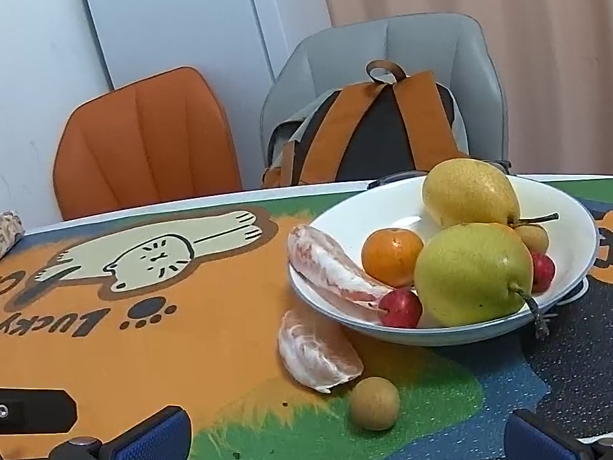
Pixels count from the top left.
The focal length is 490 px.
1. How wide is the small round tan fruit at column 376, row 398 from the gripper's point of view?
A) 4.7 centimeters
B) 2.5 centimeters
B) 2.5 centimeters
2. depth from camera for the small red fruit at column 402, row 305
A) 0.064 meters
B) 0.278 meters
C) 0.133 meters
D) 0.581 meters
B) 0.278 meters
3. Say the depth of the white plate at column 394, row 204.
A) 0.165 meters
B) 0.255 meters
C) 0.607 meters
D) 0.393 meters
D) 0.393 meters
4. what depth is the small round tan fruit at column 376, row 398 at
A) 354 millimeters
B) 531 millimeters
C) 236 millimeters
C) 236 millimeters
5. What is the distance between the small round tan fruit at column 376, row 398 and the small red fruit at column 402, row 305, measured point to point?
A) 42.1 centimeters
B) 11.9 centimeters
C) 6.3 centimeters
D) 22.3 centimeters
C) 6.3 centimeters
